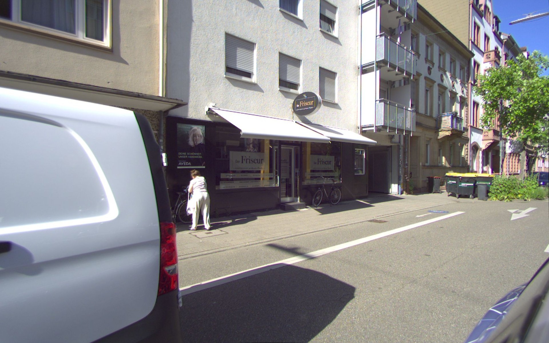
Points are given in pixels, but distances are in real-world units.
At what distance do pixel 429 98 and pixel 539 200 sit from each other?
8470 millimetres

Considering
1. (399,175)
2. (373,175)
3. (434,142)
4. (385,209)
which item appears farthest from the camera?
(434,142)

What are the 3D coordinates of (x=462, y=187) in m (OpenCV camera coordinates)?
(10.51, 0.99, 15.55)

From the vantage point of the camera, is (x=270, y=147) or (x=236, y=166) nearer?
(x=236, y=166)

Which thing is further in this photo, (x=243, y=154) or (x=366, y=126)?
(x=366, y=126)

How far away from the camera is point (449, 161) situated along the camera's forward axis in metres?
21.0

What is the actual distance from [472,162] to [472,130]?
268cm

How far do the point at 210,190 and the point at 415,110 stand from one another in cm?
1441

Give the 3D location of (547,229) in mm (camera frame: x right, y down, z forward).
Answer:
(6976, 1502, 7166)

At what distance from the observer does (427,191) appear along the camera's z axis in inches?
704

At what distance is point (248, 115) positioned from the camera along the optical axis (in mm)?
8786

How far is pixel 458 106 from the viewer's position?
882 inches

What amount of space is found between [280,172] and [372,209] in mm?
3746

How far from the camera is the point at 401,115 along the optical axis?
13.3 meters

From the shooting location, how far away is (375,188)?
17196 mm

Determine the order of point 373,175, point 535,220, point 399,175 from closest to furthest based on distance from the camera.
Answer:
point 535,220
point 399,175
point 373,175

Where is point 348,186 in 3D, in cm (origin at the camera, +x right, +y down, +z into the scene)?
(349, 81, 1281)

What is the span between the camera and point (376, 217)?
9.38m

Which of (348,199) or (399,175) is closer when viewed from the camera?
(348,199)

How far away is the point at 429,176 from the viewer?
18.6 metres

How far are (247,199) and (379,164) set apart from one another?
1066 cm

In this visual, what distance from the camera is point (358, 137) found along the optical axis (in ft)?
35.4

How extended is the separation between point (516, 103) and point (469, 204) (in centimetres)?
746
